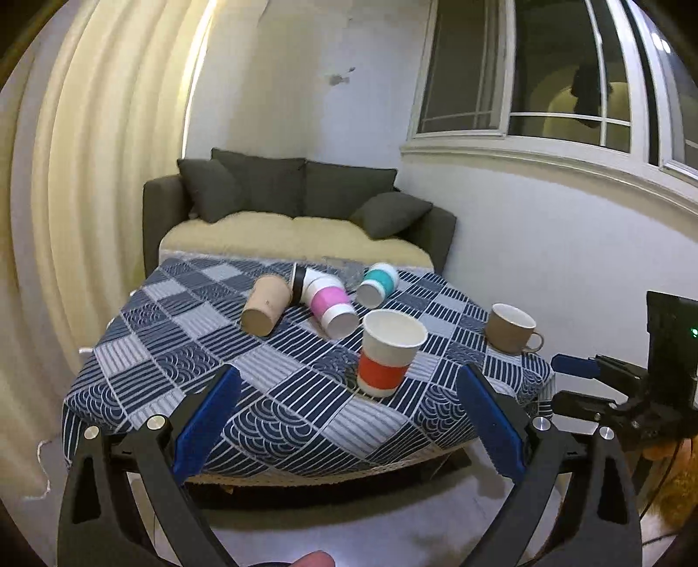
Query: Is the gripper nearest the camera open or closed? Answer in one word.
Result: Open
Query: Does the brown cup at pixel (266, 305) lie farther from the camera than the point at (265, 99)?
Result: No.
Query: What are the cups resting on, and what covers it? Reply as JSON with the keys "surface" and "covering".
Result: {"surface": "table", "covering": "blue and white patterned tablecloth"}
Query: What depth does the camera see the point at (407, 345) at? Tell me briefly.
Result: 27.0 centimetres.
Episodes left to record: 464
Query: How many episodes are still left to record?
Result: 464 episodes
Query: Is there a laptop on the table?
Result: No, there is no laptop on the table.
